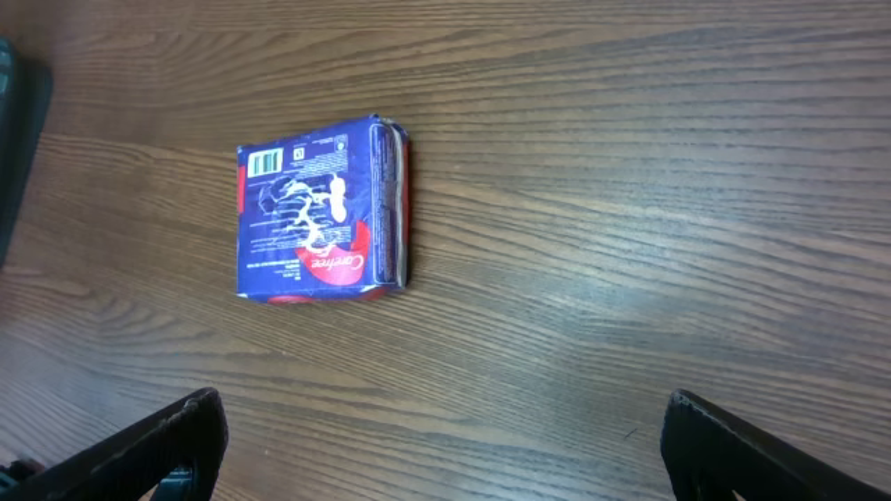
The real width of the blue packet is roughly 127 mm.
